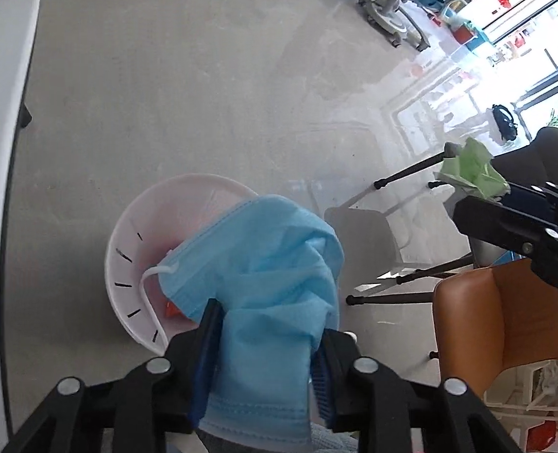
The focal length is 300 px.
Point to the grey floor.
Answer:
[179, 94]

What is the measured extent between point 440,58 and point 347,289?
2.500 meters

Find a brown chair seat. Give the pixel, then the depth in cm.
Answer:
(505,312), 77.9 cm

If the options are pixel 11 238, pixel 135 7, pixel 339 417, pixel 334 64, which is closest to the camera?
pixel 339 417

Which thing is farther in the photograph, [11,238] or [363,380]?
[11,238]

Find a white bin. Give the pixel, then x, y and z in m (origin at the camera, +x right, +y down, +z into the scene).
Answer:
(131, 264), at (-0.231, 0.058, 0.425)

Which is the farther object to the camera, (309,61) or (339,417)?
(309,61)

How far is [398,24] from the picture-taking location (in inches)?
69.39

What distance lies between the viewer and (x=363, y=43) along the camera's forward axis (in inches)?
63.82

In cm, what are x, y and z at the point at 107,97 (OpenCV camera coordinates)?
(-60.5, -47.1, 87.3)

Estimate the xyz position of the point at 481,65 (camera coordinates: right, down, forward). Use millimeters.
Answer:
(2831, -2253, 2990)

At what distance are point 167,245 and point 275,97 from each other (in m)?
0.864

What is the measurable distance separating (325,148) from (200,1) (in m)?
1.017

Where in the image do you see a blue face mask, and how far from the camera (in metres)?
[272, 274], 0.103 metres

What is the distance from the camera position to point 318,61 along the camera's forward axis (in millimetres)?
1368

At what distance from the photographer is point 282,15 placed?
4.532 feet

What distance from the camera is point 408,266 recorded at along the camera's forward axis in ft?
4.166

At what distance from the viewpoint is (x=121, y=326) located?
0.737 metres

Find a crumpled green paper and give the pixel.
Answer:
[473, 167]

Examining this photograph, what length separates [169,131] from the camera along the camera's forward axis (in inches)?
37.11

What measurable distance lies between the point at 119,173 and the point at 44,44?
0.784 meters

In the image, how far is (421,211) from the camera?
1.401 metres
